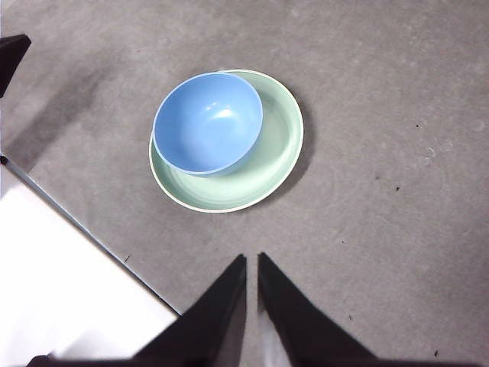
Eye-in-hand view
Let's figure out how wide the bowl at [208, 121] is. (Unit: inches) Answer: 4.9 in
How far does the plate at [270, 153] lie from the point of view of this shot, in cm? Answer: 43.1 cm
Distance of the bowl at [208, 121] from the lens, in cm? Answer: 46.0 cm
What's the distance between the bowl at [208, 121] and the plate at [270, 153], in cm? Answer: 9.7 cm
